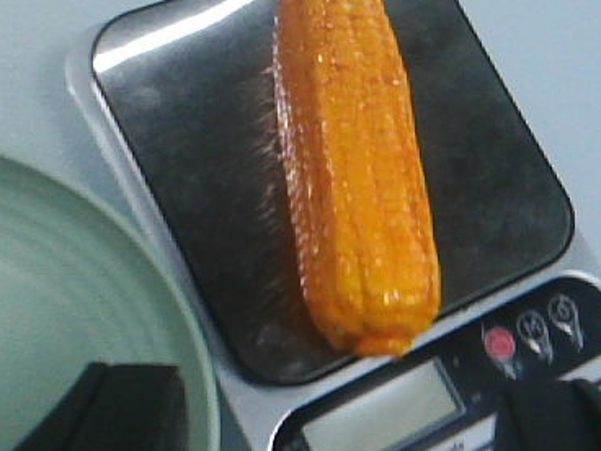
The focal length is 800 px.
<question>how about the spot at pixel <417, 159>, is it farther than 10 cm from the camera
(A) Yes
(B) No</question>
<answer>A</answer>
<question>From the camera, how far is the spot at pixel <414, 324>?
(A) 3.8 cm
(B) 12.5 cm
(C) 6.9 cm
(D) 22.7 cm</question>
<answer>D</answer>
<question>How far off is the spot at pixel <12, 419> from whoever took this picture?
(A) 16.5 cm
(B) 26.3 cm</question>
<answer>B</answer>
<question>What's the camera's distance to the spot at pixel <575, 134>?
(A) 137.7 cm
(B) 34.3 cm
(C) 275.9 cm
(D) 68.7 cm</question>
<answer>B</answer>
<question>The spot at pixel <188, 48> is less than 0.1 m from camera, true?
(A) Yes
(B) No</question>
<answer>B</answer>
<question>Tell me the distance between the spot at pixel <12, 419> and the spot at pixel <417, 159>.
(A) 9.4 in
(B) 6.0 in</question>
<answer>B</answer>
